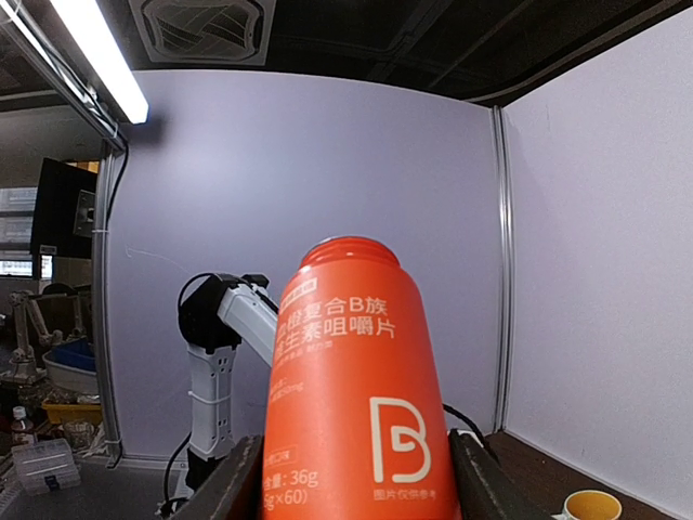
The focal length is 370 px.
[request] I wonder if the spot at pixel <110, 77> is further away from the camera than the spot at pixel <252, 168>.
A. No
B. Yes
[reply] A. No
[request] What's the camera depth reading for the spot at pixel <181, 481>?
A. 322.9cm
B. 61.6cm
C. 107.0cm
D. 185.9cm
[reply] B. 61.6cm
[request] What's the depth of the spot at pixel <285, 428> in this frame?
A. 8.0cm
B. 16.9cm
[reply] A. 8.0cm
